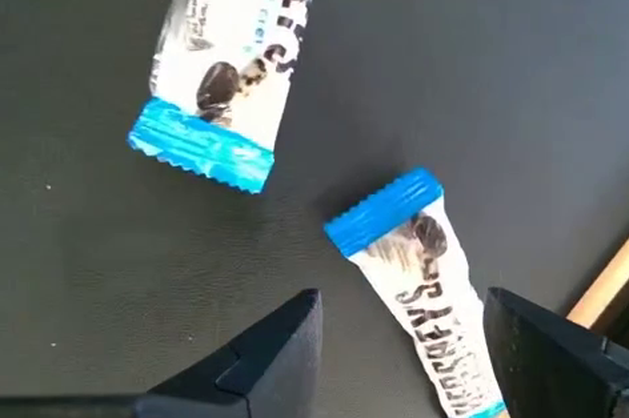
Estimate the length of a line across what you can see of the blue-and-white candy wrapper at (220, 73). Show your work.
True size ≈ 3.1 cm
Opposite edges: (156, 53), (287, 94)
Apparent size = √((287 − 156)² + (94 − 53)²) = 137 px
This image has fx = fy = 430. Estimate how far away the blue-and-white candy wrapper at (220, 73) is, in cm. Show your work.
Distance = focal length × true size / apparent size = 430 × 3.1 / 137 = 9.7 cm
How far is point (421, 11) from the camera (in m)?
0.122
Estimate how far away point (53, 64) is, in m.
0.098
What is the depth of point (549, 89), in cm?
14.0
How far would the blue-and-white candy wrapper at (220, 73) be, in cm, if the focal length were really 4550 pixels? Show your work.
Distance = focal length × true size / apparent size = 4550 × 3.1 / 137 = 103.0 cm
